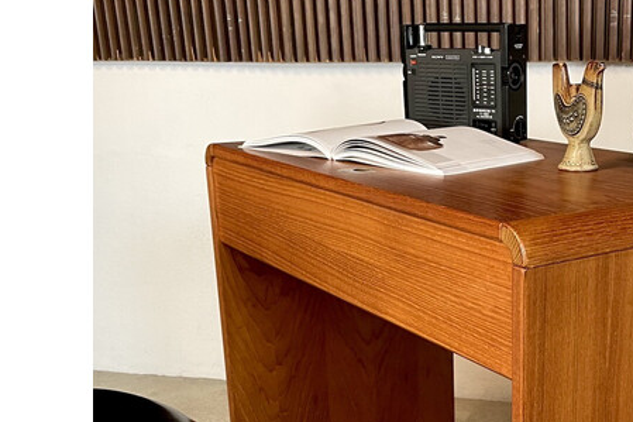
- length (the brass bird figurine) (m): 0.14
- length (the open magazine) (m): 0.41
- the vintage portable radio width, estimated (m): 0.20
